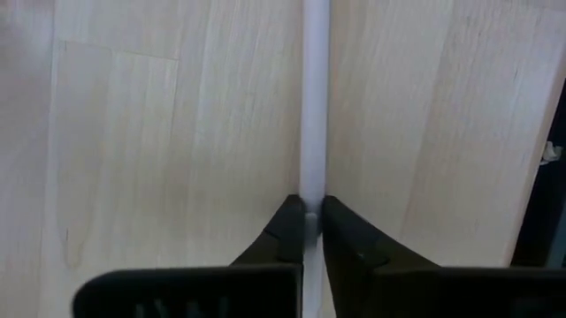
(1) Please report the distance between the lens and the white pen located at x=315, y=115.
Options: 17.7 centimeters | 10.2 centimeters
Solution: 10.2 centimeters
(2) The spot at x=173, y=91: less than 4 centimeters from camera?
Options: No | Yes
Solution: No
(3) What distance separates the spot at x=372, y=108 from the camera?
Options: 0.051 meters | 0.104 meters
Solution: 0.104 meters
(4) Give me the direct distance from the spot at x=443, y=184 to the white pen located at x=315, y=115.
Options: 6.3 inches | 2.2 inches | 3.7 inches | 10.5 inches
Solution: 2.2 inches
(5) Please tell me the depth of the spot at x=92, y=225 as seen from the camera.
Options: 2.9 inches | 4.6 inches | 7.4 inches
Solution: 4.6 inches
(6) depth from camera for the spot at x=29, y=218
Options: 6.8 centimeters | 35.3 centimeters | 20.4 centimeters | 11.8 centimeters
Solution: 11.8 centimeters
